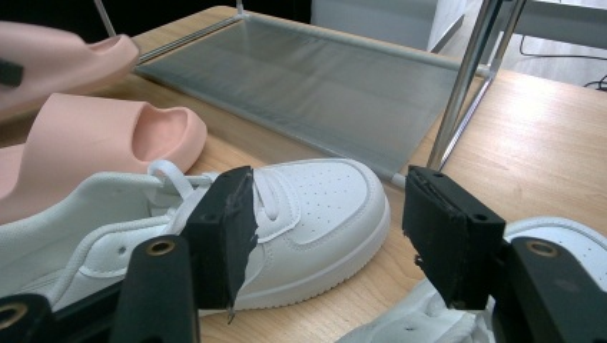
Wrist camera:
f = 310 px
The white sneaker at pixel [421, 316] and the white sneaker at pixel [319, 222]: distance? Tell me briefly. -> 90 millimeters
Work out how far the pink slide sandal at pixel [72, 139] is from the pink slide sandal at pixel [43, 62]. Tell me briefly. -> Just about 144 millimeters.
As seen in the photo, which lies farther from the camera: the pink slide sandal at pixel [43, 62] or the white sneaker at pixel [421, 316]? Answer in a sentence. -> That's the pink slide sandal.
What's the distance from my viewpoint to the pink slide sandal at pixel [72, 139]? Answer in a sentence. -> Its depth is about 259 millimeters.
